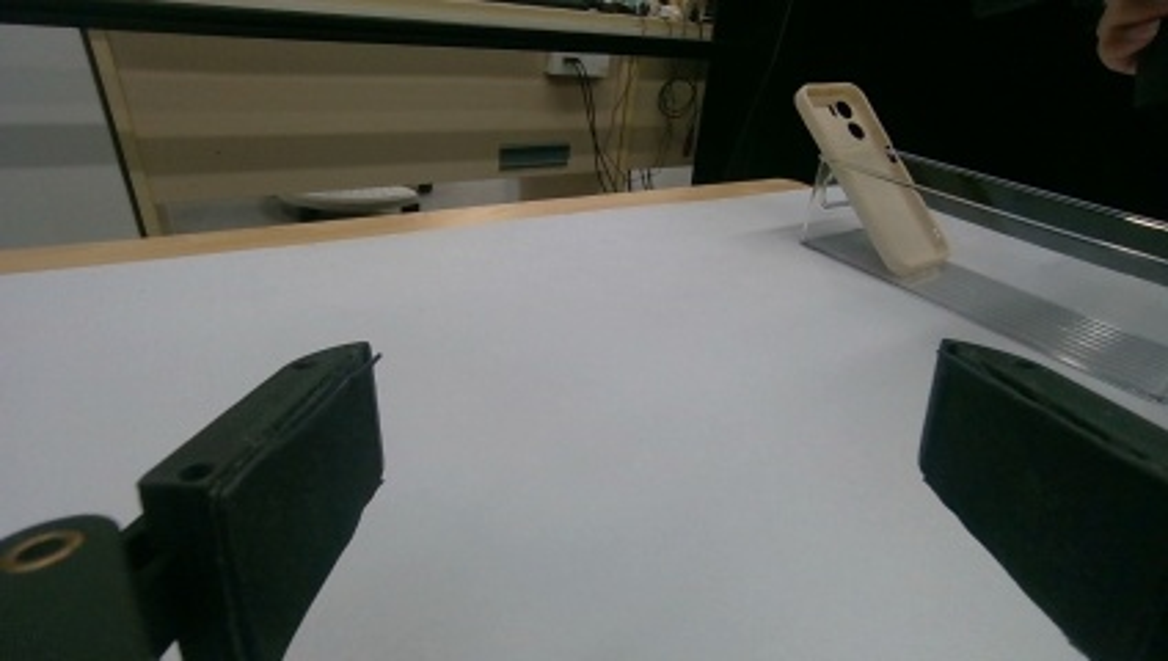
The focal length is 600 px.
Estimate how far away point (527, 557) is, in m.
0.20
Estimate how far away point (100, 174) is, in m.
1.15
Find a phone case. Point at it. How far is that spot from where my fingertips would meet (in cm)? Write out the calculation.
Where the fingertips would meet: at (635, 370), depth ≈ 11.4 cm
Phone case: at (871, 180), depth ≈ 46.3 cm
Ahead = object depth - fingertip depth = 46.3 - 11.4 = 34.9 cm
Right of the fingertips ≈ 21.4 cm
Down from the fingertips ≈ -12.5 cm
Total distance = sqrt(ahead^2 + right^2 + down^2) = sqrt(34.9^2 + 21.4^2 + (-12.5)^2) = 42.8 cm
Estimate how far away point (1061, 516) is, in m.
0.07
